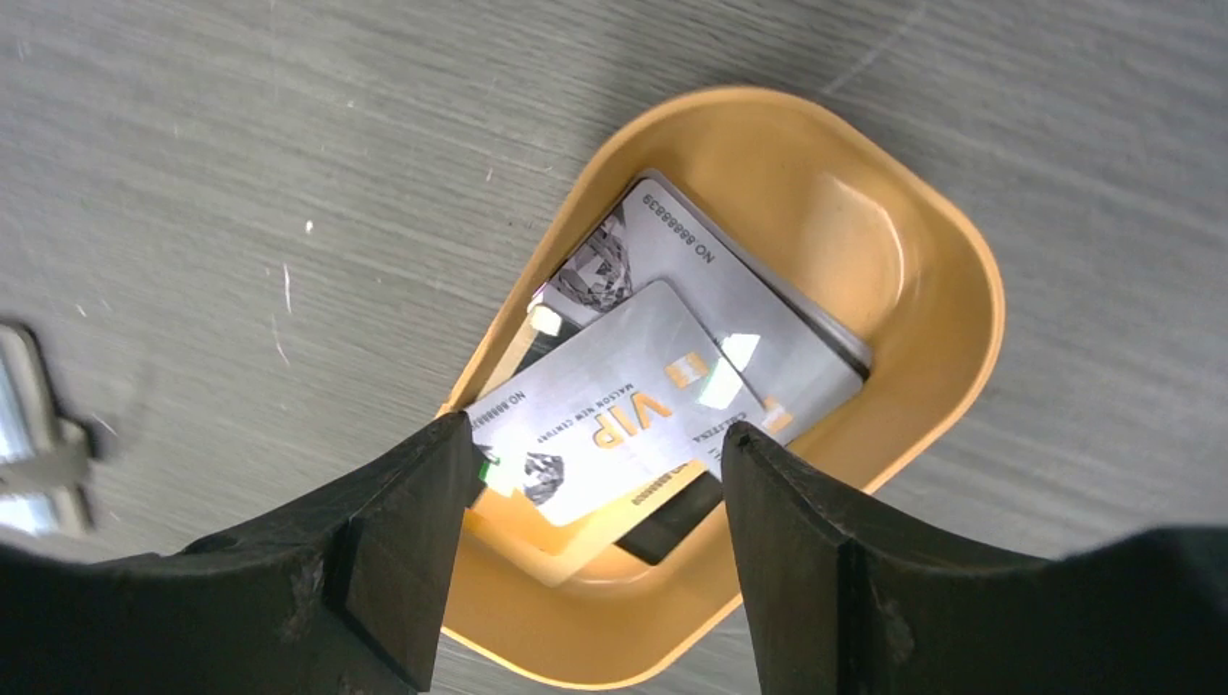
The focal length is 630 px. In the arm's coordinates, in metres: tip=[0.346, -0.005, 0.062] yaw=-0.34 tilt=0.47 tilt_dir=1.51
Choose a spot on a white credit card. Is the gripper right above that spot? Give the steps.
White credit card: at (620, 409)
Going straight down, the gripper lands at: (613, 363)
Offset right in the image ~ 0.002 m
Offset up in the image ~ -0.015 m
Image right, in the arm's axes = (cos(yaw), sin(yaw)) = (cos(-0.34), sin(-0.34)) = (0.943, -0.333)
Image up, in the arm's axes = (-sin(yaw), cos(yaw)) = (0.333, 0.943)
Move = offset right * image right + offset up * image up = 0.002 * (0.943, -0.333) + (-0.015) * (0.333, 0.943) = (-0.003, -0.015) m
Goal = tip + move = (0.346, -0.005) + (-0.003, -0.015) = (0.343, -0.020) m
Length of the move = sqrt((-0.003)**2 + (-0.015)**2) = 0.015 m
Lined up (within 0.02 m)? 0.015 < 0.02, so yes
